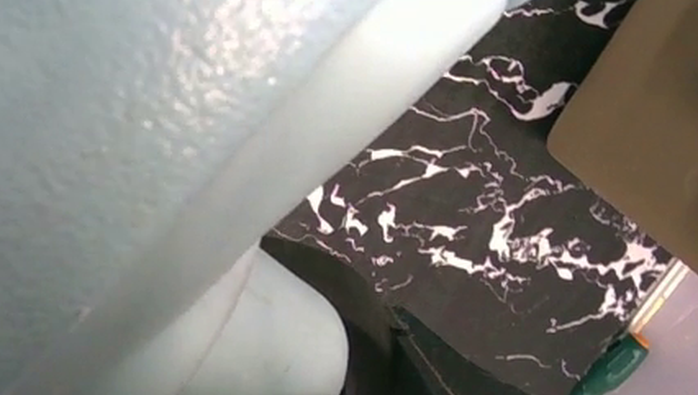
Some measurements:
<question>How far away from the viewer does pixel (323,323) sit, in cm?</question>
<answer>roughly 10.7 cm</answer>
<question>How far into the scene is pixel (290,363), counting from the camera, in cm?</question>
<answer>roughly 10.0 cm</answer>
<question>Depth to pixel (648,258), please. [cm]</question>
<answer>roughly 48.3 cm</answer>
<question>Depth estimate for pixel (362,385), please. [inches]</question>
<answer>roughly 4.8 in</answer>
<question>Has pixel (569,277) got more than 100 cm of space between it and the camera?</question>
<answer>no</answer>
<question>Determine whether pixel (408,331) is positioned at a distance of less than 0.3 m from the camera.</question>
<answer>yes</answer>
